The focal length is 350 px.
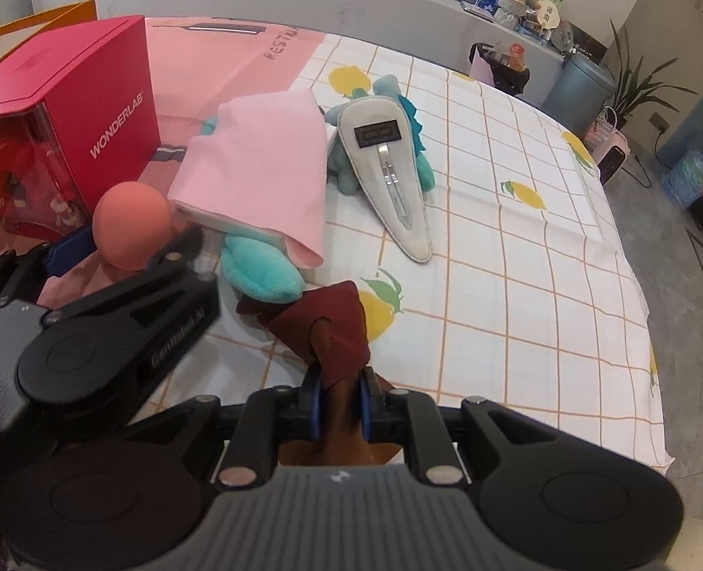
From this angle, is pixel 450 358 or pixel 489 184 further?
pixel 489 184

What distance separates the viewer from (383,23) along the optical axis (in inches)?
46.51

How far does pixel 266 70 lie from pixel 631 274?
1.465ft

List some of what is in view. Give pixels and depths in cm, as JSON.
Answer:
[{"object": "dark red cloth", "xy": [334, 332], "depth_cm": 13.1}, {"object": "pink mat", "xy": [235, 54], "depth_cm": 32.3}, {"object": "grey drop-shaped soft hair clip", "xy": [388, 172], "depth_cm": 23.8}, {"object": "lemon-print checked cloth", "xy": [512, 266], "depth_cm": 25.4}, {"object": "teal plush toy", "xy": [263, 268], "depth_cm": 17.2}]

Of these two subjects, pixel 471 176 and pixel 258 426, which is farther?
pixel 471 176

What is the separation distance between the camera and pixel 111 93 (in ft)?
0.49

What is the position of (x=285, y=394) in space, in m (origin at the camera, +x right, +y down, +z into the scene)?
(-0.019, 0.031, 0.096)

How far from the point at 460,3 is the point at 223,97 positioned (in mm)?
1503

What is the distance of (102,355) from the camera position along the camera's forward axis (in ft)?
0.27

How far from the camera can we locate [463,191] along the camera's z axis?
0.926 feet

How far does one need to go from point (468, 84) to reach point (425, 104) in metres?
0.11

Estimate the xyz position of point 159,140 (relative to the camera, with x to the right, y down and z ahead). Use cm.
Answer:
(-15.5, -11.9, 23.8)

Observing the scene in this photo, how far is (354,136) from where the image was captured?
0.742 ft

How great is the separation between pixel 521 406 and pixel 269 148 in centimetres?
22.7

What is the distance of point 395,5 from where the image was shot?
109.6 centimetres

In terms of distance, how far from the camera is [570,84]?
41.86 inches

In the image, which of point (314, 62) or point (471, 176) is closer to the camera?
point (471, 176)

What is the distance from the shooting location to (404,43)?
4.097 ft
